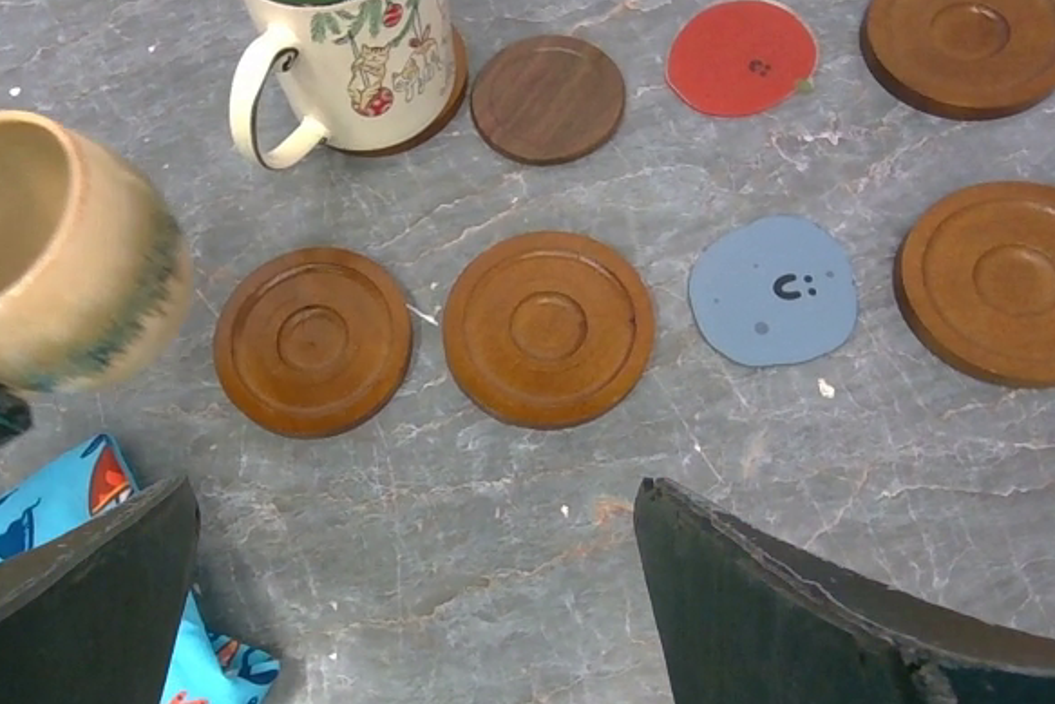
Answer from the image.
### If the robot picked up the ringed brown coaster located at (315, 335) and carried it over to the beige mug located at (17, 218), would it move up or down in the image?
Up

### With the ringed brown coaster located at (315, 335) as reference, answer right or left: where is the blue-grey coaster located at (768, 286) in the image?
Right

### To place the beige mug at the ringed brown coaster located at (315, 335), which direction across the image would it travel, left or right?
Right

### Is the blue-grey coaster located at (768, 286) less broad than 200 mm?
Yes

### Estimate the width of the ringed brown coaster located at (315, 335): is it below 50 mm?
No

